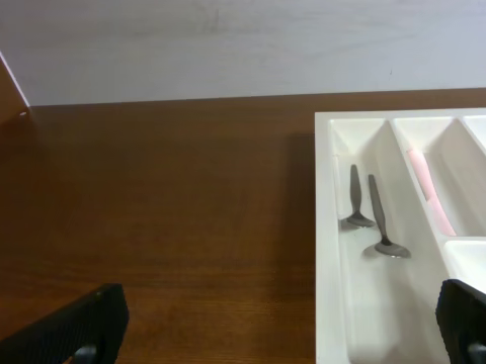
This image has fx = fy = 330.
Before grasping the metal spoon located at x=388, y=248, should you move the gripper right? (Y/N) Y
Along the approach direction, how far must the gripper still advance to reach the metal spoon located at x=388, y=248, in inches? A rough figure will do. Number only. 7
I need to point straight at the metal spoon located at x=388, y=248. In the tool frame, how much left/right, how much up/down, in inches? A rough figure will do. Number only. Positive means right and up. [4, -4]
